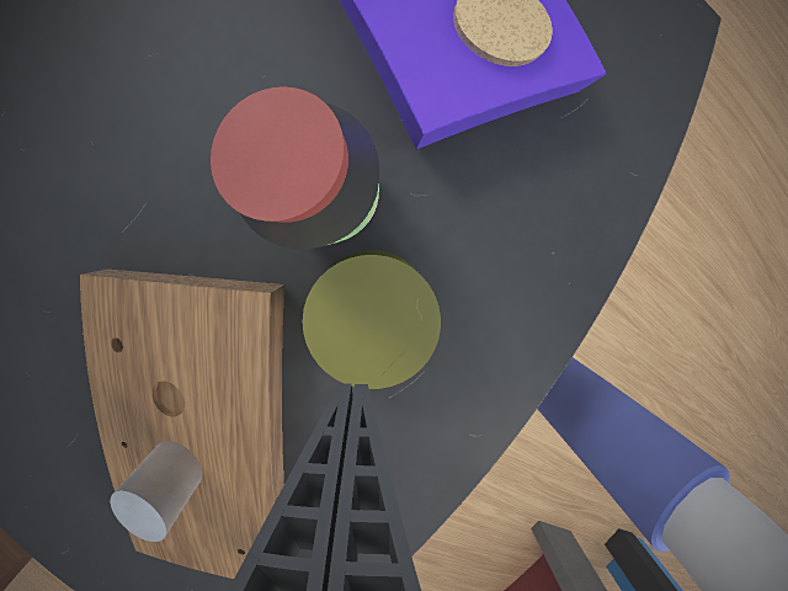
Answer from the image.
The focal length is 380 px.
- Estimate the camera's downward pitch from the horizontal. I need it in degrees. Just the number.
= 80
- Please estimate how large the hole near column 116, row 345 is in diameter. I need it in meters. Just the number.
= 0.008
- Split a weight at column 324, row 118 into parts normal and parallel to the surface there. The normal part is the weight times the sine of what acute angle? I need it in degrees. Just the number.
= 90
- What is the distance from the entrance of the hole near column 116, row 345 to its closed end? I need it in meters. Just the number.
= 0.006
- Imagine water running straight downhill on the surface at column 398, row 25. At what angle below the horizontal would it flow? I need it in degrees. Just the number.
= 0
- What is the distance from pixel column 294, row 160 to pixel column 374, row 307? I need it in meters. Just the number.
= 0.084
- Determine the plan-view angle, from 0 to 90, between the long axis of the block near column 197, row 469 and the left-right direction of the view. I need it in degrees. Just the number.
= 84
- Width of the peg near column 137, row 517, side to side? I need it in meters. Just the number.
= 0.031
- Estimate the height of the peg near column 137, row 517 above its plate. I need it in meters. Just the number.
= 0.047
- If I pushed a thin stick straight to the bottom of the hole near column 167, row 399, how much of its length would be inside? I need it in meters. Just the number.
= 0.005
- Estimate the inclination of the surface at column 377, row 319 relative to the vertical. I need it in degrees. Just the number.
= 90
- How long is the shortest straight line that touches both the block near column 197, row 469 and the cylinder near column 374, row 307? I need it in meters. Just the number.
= 0.017
